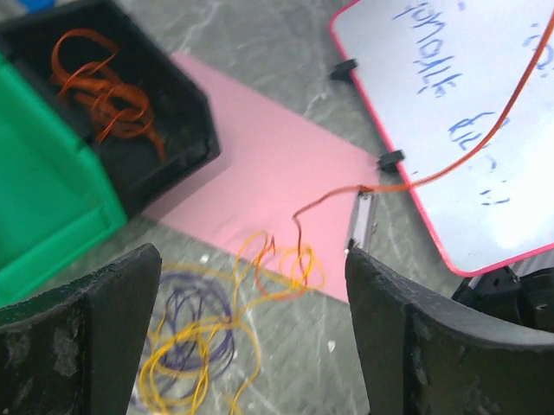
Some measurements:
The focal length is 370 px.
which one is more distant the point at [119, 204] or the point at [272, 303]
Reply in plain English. Between the point at [119, 204] and the point at [272, 303], the more distant from the lens is the point at [272, 303].
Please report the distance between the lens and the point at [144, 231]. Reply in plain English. Looking through the camera, the point at [144, 231] is about 13.9 inches away.
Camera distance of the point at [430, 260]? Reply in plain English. The point at [430, 260] is at a depth of 19.5 inches.
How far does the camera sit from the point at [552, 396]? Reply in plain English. From the viewpoint of this photo, the point at [552, 396] is 1.9 inches away.
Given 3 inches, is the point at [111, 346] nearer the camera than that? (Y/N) N
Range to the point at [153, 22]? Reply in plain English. The point at [153, 22] appears at a camera distance of 18.0 inches.
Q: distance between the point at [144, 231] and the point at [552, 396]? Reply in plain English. The point at [552, 396] lies at a distance from the point at [144, 231] of about 13.6 inches.
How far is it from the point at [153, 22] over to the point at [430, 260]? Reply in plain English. The Euclidean distance from the point at [153, 22] to the point at [430, 260] measures 18.3 inches.
